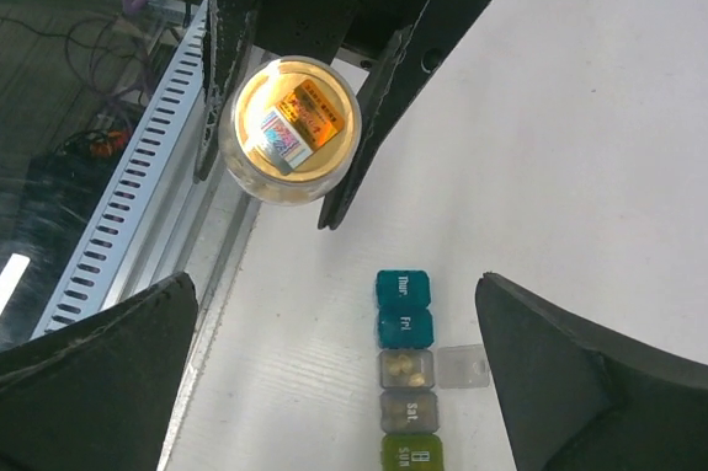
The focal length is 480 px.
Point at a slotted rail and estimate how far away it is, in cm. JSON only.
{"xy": [120, 237], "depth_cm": 37.9}
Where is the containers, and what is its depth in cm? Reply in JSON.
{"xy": [408, 403], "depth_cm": 32.6}
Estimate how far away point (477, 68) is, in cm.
46.8
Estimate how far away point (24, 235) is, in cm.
37.4
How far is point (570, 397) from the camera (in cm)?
9.0
